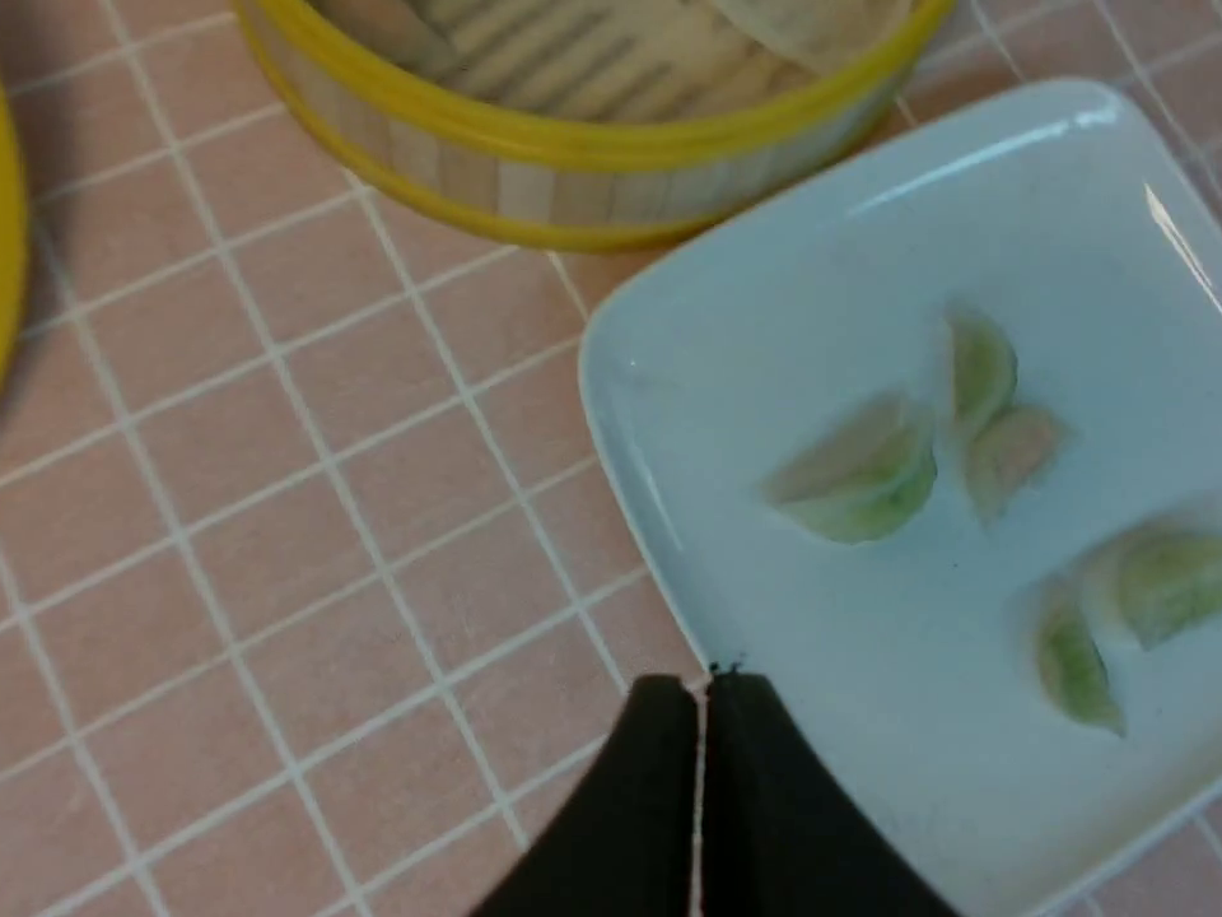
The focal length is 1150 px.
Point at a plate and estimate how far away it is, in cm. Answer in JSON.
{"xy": [1026, 214], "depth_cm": 41.8}
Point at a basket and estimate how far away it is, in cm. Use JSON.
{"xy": [551, 182], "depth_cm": 34.6}
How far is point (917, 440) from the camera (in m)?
0.39
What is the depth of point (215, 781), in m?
0.34
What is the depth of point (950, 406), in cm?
39.5
